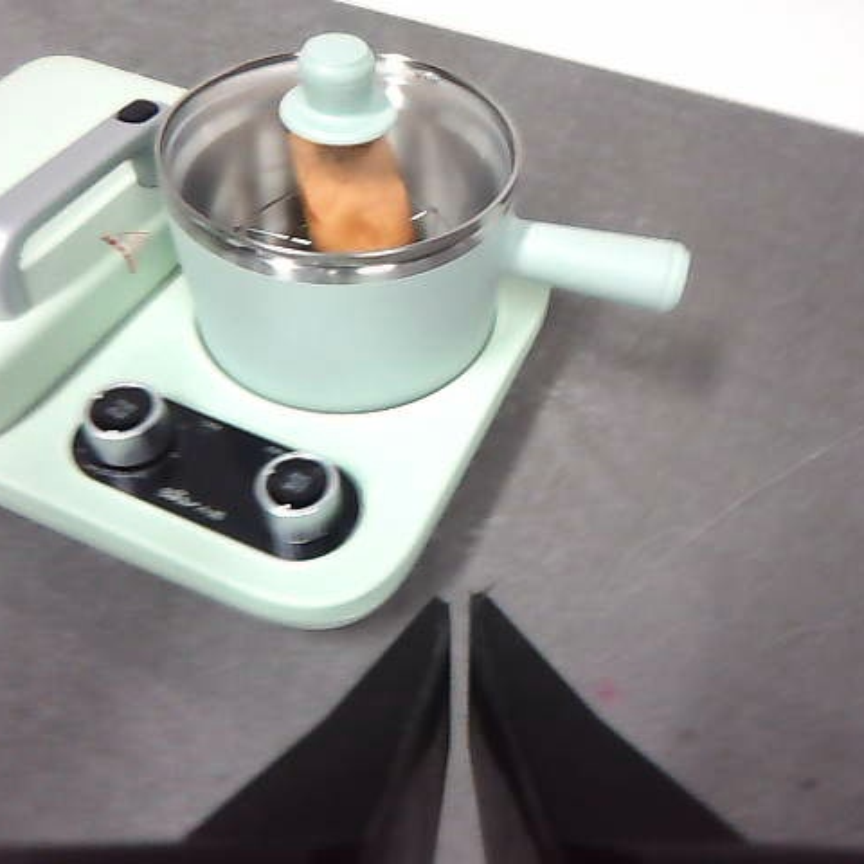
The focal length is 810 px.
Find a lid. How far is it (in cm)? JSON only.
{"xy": [222, 152], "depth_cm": 37.6}
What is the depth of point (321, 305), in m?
0.32
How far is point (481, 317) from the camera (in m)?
0.38
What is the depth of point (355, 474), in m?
0.36
